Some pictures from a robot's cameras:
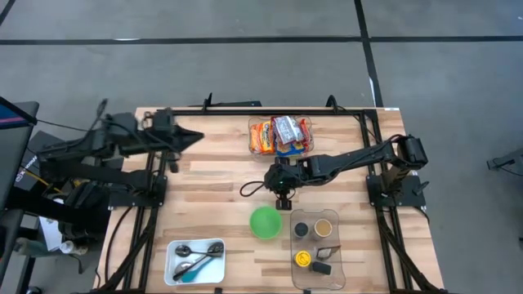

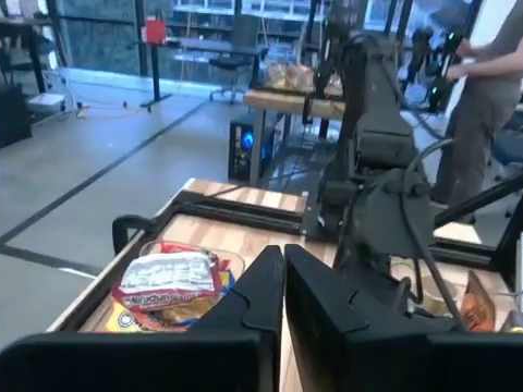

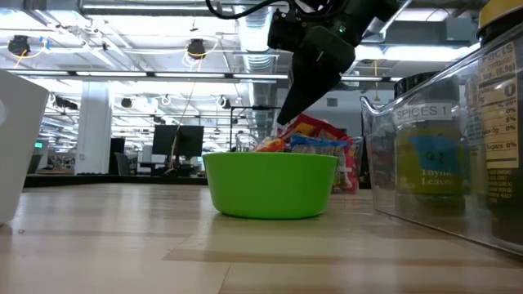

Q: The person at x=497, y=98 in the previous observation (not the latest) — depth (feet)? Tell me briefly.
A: It's about 5.7 feet away.
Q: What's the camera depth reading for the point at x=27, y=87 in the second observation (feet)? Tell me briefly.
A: I'd estimate 13.7 feet.
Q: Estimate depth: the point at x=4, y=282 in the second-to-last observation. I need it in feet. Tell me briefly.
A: 5.6 feet, roughly.
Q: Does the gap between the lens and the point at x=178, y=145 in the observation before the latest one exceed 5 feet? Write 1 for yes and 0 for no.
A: 1
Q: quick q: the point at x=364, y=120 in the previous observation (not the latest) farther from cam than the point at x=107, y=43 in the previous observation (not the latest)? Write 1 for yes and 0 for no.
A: 0
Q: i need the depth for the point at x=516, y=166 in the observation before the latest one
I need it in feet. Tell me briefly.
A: I'd say 7.7 feet.
